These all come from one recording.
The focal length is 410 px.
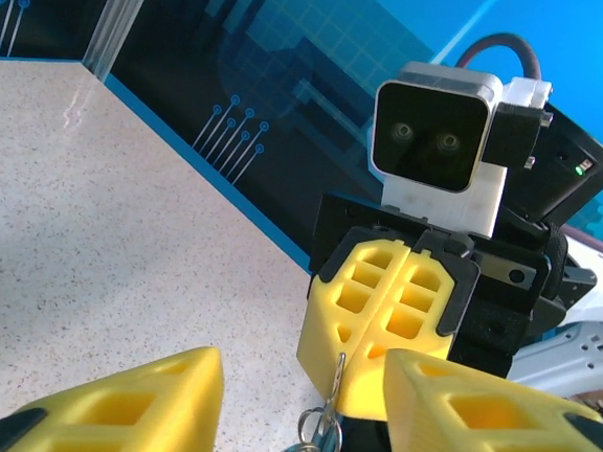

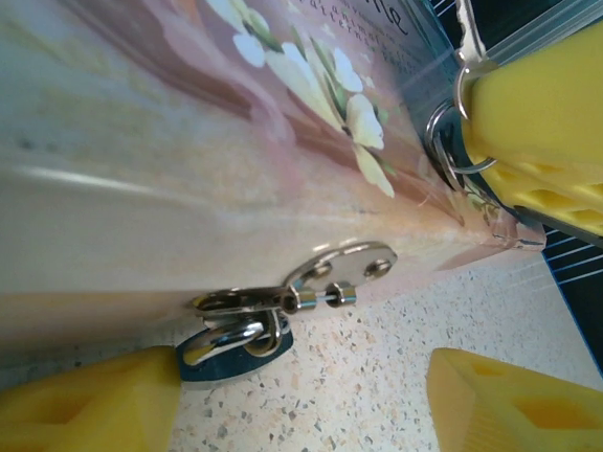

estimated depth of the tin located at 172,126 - 3.3cm
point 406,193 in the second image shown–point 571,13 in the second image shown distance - 73.1cm
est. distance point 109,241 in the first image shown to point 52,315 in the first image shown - 12.9cm
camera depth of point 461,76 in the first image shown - 15.0cm
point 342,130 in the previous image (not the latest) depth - 71.1cm
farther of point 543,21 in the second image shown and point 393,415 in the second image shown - point 543,21 in the second image shown
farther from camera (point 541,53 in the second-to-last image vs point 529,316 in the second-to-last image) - point 541,53 in the second-to-last image
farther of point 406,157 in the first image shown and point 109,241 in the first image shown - point 109,241 in the first image shown
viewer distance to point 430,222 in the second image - 6.6cm
